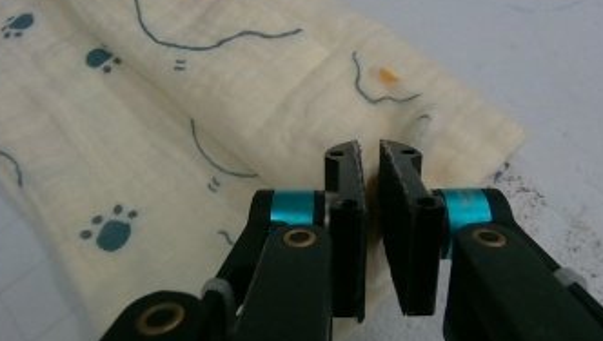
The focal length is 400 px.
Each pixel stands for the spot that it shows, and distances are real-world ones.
pixel column 251, row 84–pixel column 184, row 48 distance	39 millimetres
estimated depth of pixel column 493, row 227	70 millimetres
distance camera to pixel column 405, row 309	81 millimetres
pixel column 251, row 84-to-pixel column 140, row 31 depth gap	30 millimetres
